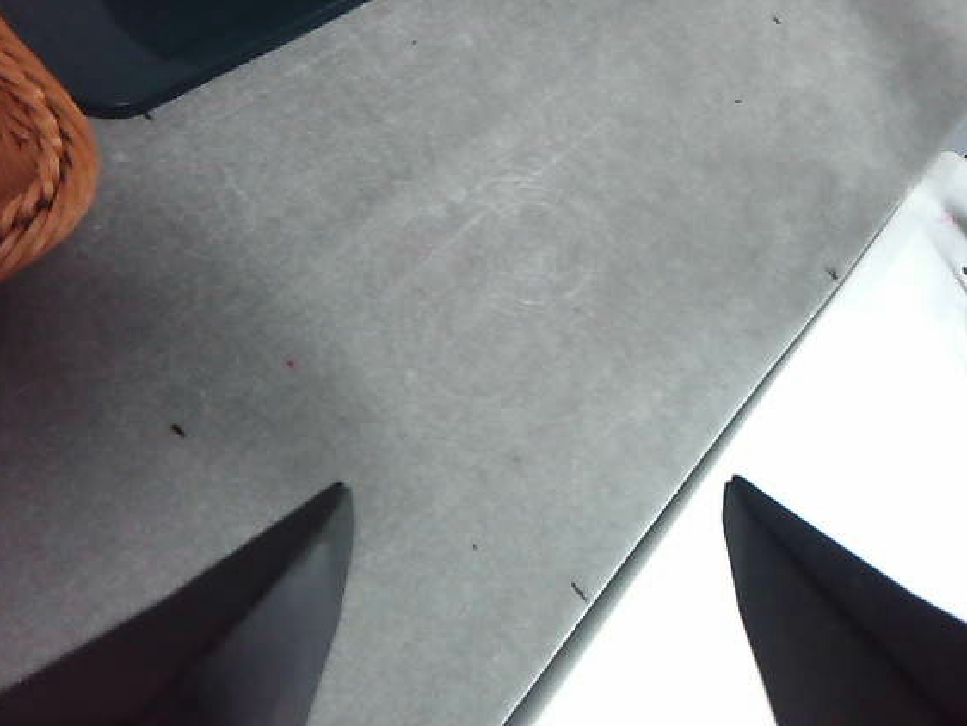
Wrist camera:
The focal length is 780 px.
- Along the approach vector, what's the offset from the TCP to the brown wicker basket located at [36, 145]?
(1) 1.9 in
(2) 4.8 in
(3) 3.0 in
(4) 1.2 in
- 2
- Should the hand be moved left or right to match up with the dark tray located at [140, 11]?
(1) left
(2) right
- 1
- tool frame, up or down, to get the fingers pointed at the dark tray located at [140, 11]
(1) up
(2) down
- 1
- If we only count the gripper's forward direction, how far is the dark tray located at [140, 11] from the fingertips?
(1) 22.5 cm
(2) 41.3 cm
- 1
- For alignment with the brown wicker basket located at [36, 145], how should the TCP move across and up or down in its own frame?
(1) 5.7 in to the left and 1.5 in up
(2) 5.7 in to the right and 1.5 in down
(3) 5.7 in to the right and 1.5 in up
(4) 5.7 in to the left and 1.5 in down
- 1
